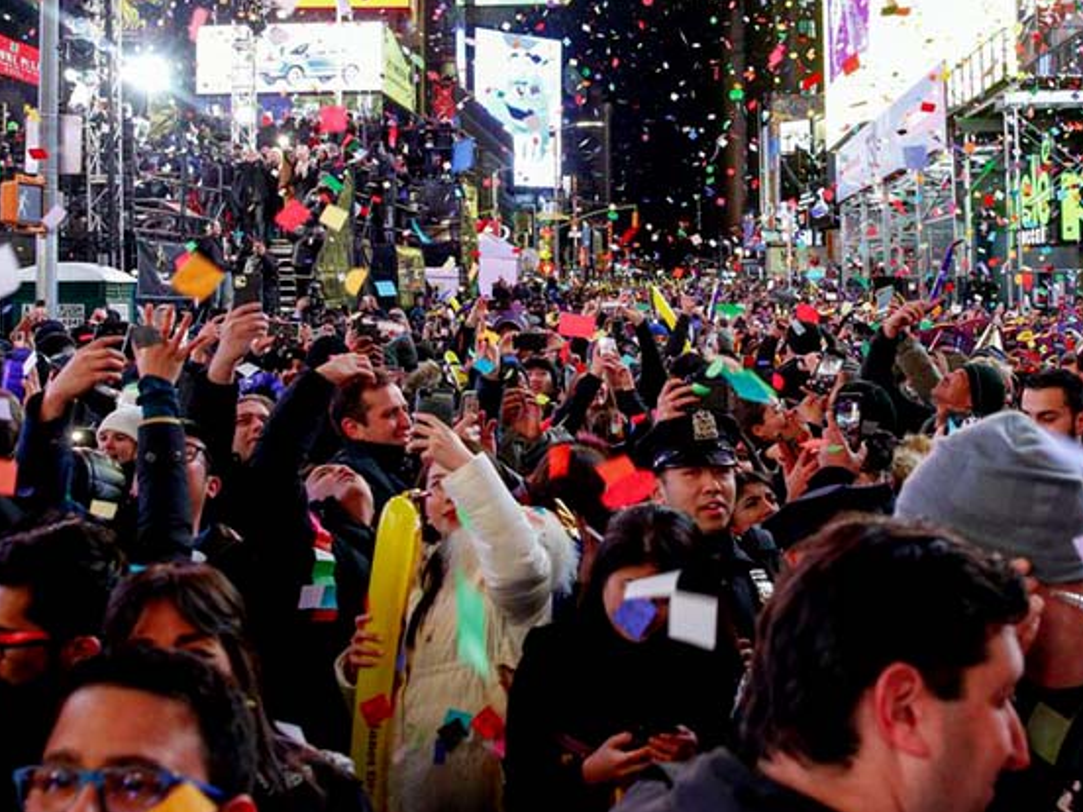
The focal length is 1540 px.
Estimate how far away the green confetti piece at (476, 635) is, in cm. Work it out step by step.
Edges: (466, 577), (476, 675)
Real size: about 26.9 cm
Size in the image = sqrt((476 - 466)^2 + (675 - 577)^2) = 99 px
Distance from the camera = focal length * real size / size in the image = 1540 * 26.9 / 99 = 418.4 cm
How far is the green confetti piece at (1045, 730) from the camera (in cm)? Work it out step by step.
Edges: (1054, 708), (1034, 756)
Real size: about 9.0 cm
Size in the image = sqrt((1054 - 1034)^2 + (756 - 708)^2) = 52 px
Distance from the camera = focal length * real size / size in the image = 1540 * 9.0 / 52 = 266.5 cm
